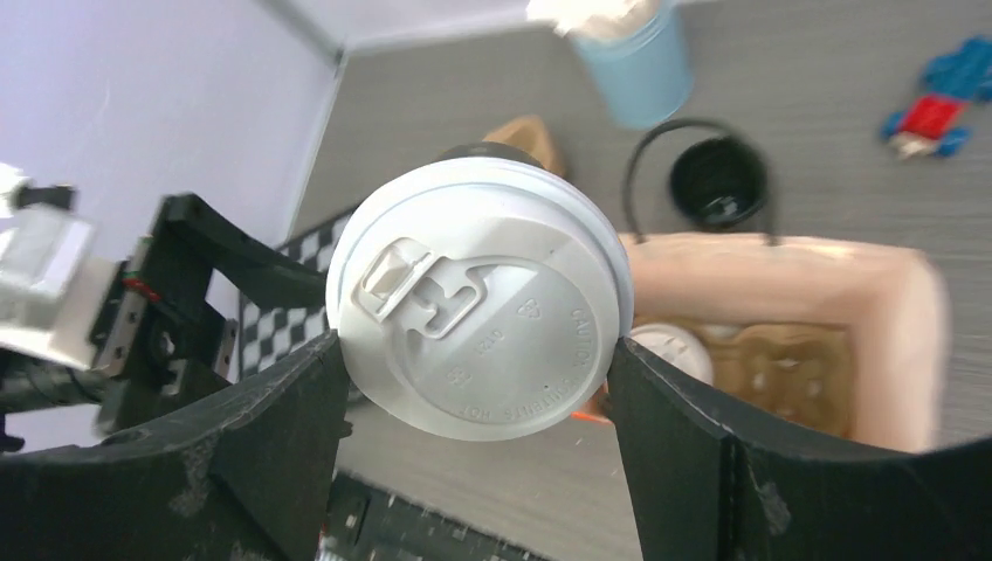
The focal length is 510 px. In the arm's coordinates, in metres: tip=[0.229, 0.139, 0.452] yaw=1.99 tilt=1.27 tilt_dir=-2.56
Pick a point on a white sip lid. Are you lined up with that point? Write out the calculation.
White sip lid: pixel (480, 286)
Where the gripper would land if it went straight down: (479, 348)
Offset right in the image ≈ 0.013 m
Offset up in the image ≈ 0.010 m
Image right, in the arm's axes = (cos(yaw), sin(yaw)) = (cos(1.99), sin(1.99)) = (-0.407, 0.913)
Image up, in the arm's axes = (-sin(yaw), cos(yaw)) = (-0.913, -0.407)
Move = offset right × image right + offset up × image up = 0.013 × (-0.407, 0.913) + 0.010 × (-0.913, -0.407) = (-0.014, 0.008) m
Goal = tip + move = (0.229, 0.139) + (-0.014, 0.008) = (0.215, 0.147) m
Length of the move = √((-0.014)² + 0.008²) = 0.016 m
Lined up (within 0.02 m)? 0.016 < 0.02, so yes
